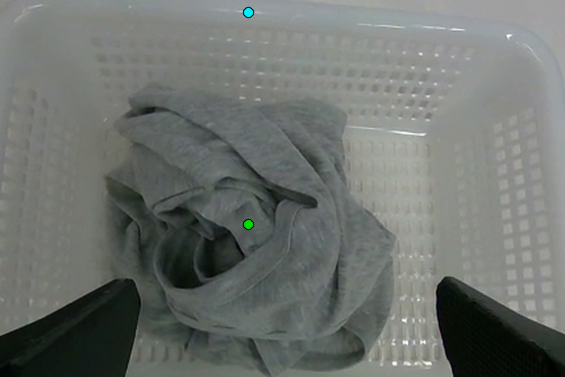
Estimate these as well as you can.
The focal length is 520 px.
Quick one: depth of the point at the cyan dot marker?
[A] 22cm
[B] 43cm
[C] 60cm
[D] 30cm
D
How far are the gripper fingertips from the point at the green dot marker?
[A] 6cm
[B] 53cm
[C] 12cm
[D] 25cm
C
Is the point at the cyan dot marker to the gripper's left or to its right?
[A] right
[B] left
B
